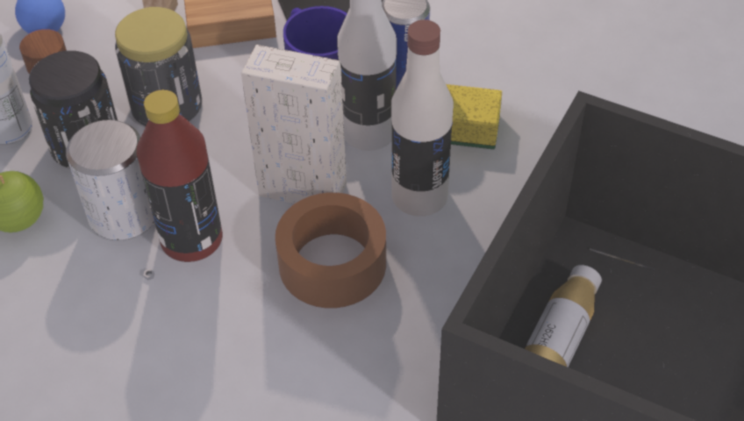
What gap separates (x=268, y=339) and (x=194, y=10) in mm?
458

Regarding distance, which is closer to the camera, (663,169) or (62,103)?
(663,169)

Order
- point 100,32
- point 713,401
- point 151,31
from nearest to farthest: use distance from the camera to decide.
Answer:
point 713,401 < point 151,31 < point 100,32

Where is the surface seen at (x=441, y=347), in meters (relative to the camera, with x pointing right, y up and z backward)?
(0.056, -0.111, -0.910)

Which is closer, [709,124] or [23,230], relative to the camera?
[23,230]

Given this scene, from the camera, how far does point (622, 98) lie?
1288mm

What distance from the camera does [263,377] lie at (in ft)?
3.479

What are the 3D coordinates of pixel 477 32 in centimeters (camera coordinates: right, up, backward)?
(12.8, 21.5, -136.3)

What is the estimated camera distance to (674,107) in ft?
4.192

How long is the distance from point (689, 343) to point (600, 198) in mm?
167

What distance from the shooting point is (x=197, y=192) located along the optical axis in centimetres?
107.8

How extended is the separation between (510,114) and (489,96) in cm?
5.0

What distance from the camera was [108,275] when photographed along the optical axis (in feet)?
3.738

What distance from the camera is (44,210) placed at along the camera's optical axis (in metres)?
1.195

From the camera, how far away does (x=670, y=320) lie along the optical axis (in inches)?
42.93

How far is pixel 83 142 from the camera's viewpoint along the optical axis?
110.7cm

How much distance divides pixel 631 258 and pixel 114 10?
70.6 centimetres
